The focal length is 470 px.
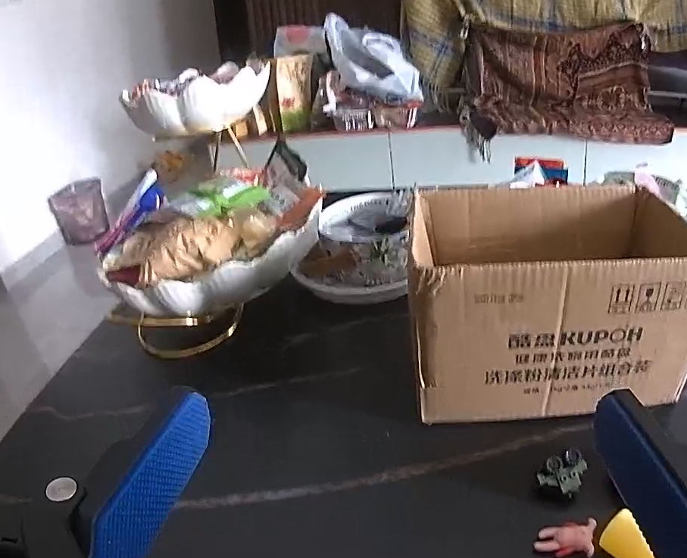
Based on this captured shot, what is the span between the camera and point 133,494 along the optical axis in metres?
0.078

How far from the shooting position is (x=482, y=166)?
1.442 meters

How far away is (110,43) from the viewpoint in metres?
2.353

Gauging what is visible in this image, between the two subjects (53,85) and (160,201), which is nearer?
(160,201)

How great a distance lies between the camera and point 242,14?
347.3cm

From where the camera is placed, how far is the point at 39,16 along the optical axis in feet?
5.724

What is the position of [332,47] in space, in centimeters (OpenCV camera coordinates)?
(-5.6, -80.3, 149.0)

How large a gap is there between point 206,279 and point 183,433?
0.341 metres

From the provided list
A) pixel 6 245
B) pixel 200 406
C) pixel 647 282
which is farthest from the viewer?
pixel 6 245

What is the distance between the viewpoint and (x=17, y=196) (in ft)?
6.012

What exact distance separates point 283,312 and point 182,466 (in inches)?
18.54

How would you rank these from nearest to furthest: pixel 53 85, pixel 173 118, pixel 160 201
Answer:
pixel 173 118, pixel 160 201, pixel 53 85

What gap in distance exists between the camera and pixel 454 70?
1.500 m

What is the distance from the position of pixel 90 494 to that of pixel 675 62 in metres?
1.962

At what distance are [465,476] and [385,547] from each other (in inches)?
3.33

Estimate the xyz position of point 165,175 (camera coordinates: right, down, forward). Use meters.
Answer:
(-1.144, -0.641, 2.778)

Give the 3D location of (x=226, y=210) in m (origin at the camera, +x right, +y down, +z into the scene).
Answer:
(-0.129, -0.073, 0.501)

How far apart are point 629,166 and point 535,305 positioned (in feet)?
4.463

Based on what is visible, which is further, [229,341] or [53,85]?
[53,85]

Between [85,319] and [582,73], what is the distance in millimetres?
1987

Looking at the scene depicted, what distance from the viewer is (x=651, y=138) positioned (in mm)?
1246

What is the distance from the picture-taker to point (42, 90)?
1903mm

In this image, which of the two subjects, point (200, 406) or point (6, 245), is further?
point (6, 245)
